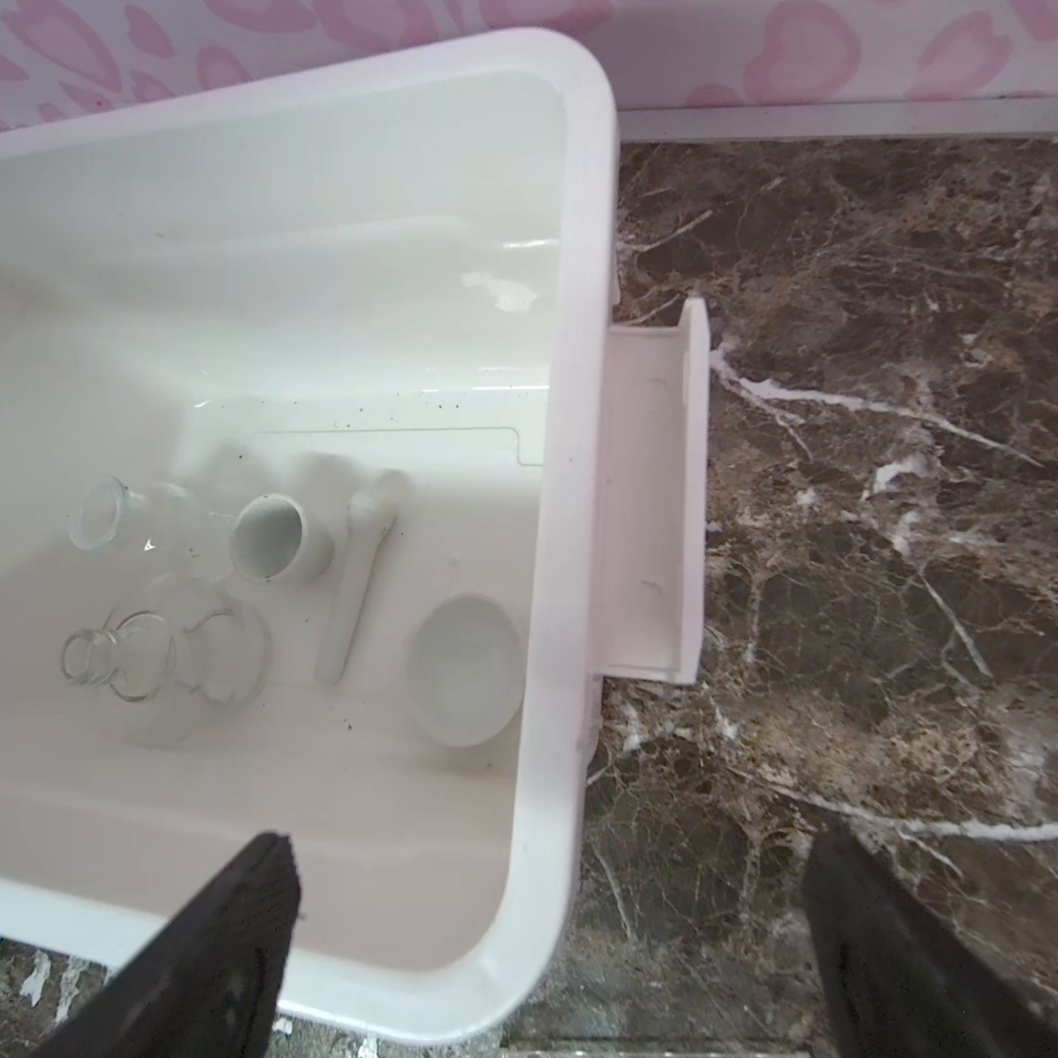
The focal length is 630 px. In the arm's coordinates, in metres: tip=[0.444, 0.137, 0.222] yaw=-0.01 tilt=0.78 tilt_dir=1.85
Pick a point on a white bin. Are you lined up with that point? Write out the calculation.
White bin: pixel (279, 283)
Spot straight below the gripper: (587, 821)
Offset right in the image ≈ -0.150 m
Offset up in the image ≈ 0.190 m
Image right, in the arm's axes = (cos(yaw), sin(yaw)) = (cos(-0.01), sin(-0.01)) = (1.000, -0.010)
Image up, in the arm's axes = (-sin(yaw), cos(yaw)) = (0.010, 1.000)
Move = offset right · image right + offset up · image up = -0.150 · (1.000, -0.010) + 0.190 · (0.010, 1.000) = (-0.148, 0.192) m
Target = tip + move = (0.444, 0.137) + (-0.148, 0.192) = (0.296, 0.329) m
Distance to move = √((-0.148)² + 0.192²) = 0.242 m
Lined up (within 0.02 m)? 0.242 ≥ 0.02, so no
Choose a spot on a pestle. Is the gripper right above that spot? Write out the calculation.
Pestle: pixel (373, 507)
Spot straight below the gripper: (587, 821)
Offset right in the image ≈ -0.143 m
Offset up in the image ≈ 0.113 m
Image right, in the arm's axes = (cos(yaw), sin(yaw)) = (cos(-0.01), sin(-0.01)) = (1.000, -0.010)
Image up, in the arm's axes = (-sin(yaw), cos(yaw)) = (0.010, 1.000)
Move = offset right · image right + offset up · image up = -0.143 · (1.000, -0.010) + 0.113 · (0.010, 1.000) = (-0.142, 0.114) m
Target = tip + move = (0.444, 0.137) + (-0.142, 0.114) = (0.302, 0.251) m
Distance to move = √((-0.142)² + 0.114²) = 0.182 m
Lined up (within 0.02 m)? 0.182 ≥ 0.02, so no
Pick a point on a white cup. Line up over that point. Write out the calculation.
White cup: pixel (279, 534)
Spot straight below the gripper: (587, 821)
Offset right in the image ≈ -0.188 m
Offset up in the image ≈ 0.098 m
Image right, in the arm's axes = (cos(yaw), sin(yaw)) = (cos(-0.01), sin(-0.01)) = (1.000, -0.010)
Image up, in the arm's axes = (-sin(yaw), cos(yaw)) = (0.010, 1.000)
Move = offset right · image right + offset up · image up = -0.188 · (1.000, -0.010) + 0.098 · (0.010, 1.000) = (-0.187, 0.100) m
Target = tip + move = (0.444, 0.137) + (-0.187, 0.100) = (0.257, 0.237) m
Distance to move = √((-0.187)² + 0.100²) = 0.212 m
Lined up to begin with (within 0.02 m)? 0.212 ≥ 0.02, so no
